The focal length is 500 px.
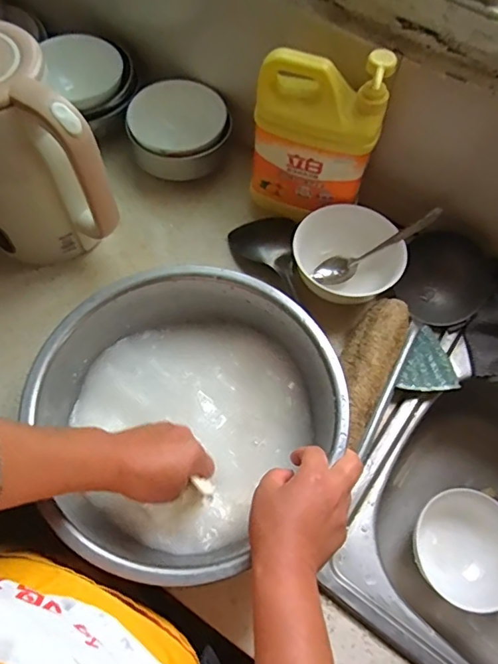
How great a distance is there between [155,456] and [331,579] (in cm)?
22.6

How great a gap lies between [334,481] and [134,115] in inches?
22.37

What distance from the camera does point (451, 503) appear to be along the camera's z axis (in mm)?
641

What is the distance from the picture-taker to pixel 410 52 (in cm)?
53.7

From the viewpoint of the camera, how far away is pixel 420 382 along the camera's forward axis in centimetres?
59.2

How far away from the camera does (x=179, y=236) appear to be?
0.705m

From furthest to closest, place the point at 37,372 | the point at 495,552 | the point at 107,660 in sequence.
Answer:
the point at 495,552 > the point at 37,372 > the point at 107,660

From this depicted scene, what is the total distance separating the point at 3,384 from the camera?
0.591 m

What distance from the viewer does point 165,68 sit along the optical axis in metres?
0.828

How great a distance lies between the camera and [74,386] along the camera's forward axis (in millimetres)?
539

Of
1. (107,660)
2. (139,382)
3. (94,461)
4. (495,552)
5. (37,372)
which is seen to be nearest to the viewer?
(107,660)

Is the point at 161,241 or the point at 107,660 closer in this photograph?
the point at 107,660

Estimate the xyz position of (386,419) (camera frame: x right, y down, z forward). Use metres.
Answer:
(0.160, 0.103, 0.588)

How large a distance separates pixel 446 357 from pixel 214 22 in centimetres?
60.2

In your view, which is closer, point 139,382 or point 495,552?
point 139,382

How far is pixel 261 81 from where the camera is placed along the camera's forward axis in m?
0.558

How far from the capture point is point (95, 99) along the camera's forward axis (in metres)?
0.689

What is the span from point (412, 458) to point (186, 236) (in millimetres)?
436

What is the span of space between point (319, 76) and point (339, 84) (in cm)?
2.3

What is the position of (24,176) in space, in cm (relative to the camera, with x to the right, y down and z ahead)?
(-25.0, -17.3, 56.1)

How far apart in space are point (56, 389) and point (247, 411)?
7.89 inches

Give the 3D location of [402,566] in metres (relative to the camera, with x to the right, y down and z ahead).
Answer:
(0.201, 0.306, 0.659)

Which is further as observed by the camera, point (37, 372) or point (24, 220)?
point (24, 220)
